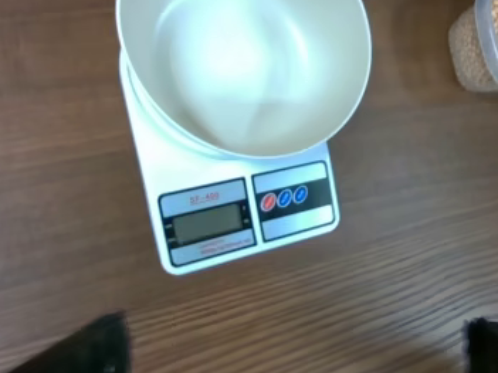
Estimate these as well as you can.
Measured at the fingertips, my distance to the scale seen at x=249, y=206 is 27 centimeters.
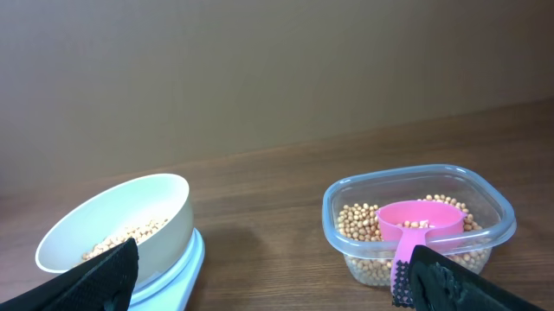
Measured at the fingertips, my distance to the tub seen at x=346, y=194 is 25 centimeters.
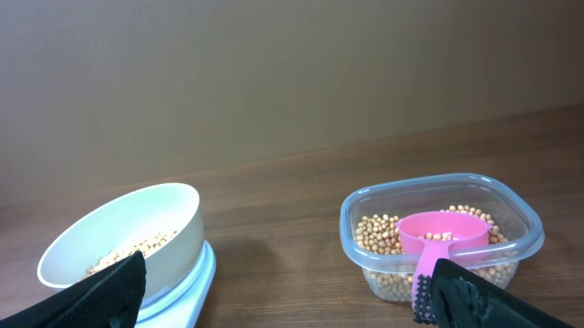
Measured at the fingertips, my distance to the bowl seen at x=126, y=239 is 36 centimeters.
